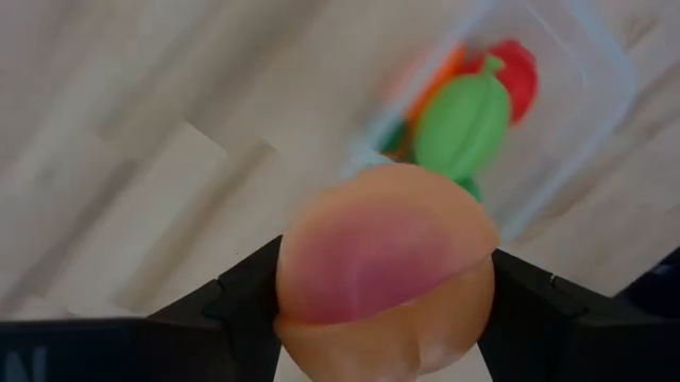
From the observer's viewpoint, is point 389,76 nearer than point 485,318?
No

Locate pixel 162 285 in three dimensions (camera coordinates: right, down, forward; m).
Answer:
(-0.162, 0.082, 0.306)

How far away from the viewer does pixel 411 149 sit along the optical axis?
0.777 feet

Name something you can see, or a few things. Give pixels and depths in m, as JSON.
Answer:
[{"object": "peach ball", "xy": [383, 264], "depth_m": 0.073}, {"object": "orange carrot", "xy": [430, 86], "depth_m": 0.225}]

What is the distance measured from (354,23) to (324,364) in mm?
234

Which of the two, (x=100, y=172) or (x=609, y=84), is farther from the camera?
(x=609, y=84)

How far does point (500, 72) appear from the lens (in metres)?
0.221

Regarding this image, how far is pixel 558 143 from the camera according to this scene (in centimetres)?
30.9

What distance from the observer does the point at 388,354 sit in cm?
7.2

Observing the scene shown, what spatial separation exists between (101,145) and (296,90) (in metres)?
0.150

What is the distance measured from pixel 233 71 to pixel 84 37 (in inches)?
3.74

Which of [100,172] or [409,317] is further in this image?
[100,172]

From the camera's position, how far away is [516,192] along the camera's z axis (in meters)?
0.324

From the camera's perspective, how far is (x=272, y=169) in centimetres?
27.9

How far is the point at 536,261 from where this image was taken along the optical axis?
0.364 meters

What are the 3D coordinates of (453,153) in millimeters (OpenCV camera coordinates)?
(68, -25, 211)

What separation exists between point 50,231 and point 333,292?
30.5 cm

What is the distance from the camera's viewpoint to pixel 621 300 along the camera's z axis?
401mm
